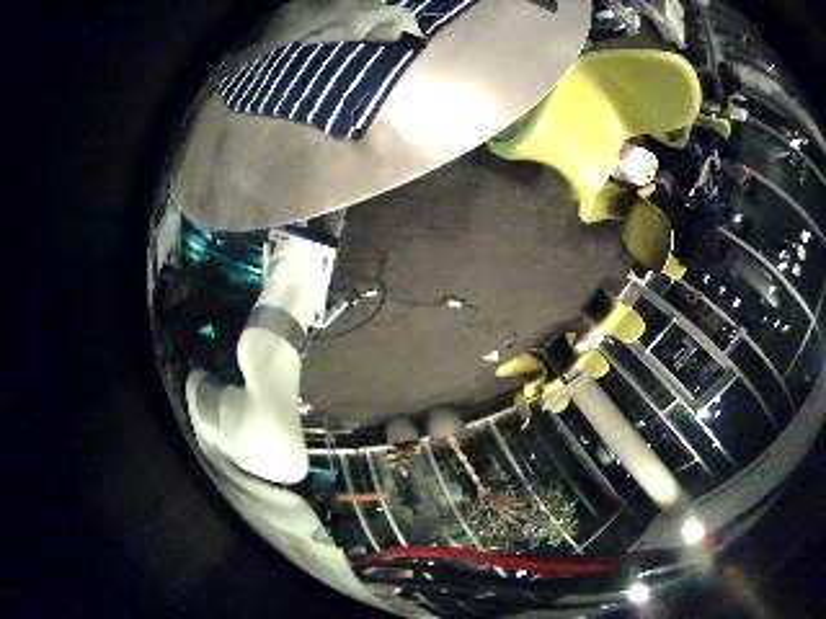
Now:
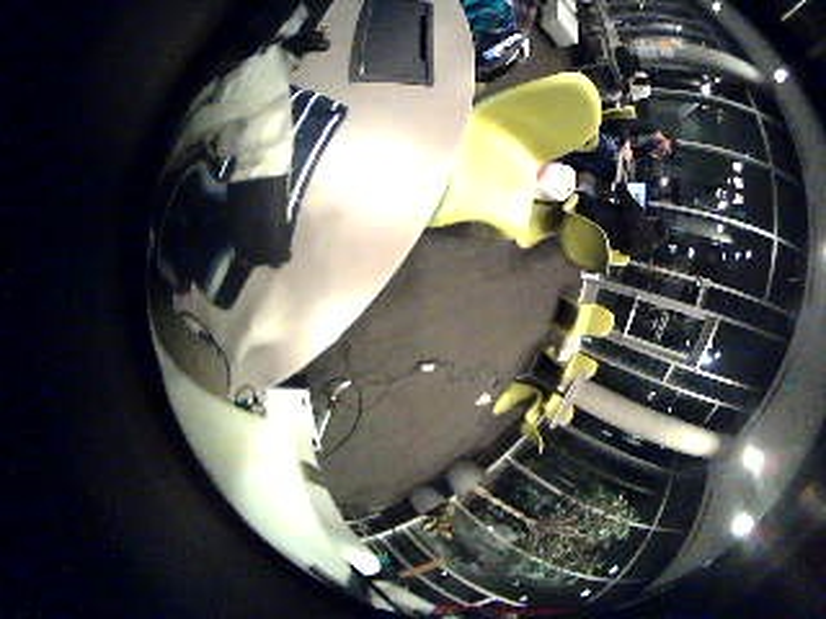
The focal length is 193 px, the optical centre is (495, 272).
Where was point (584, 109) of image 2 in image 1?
[685, 91]
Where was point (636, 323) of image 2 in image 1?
[661, 344]
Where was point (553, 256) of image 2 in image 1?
[609, 243]
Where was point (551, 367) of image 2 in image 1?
[565, 352]
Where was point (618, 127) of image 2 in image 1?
[708, 140]
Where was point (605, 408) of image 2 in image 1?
[598, 414]
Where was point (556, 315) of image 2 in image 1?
[590, 303]
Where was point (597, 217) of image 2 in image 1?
[670, 212]
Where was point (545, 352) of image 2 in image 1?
[566, 335]
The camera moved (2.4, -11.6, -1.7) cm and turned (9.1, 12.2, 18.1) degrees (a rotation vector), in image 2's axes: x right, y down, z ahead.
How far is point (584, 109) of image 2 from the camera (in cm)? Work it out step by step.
In image 1: (685, 91)
Lens distortion: too large to triangulate
Estimated depth ≈ 51.8 cm
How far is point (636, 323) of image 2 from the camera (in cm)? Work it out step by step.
In image 1: (661, 344)
Lens distortion: too large to triangulate
Estimated depth ≈ 416.7 cm
